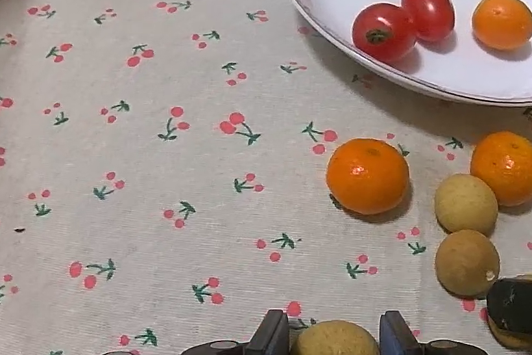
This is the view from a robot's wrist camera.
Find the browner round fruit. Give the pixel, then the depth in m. 468,262, 0.180 m
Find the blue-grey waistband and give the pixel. no blue-grey waistband in this image
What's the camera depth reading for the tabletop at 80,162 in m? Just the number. 0.190
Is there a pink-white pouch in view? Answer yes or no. no
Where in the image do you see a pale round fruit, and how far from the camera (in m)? 466,204, 0.193 m
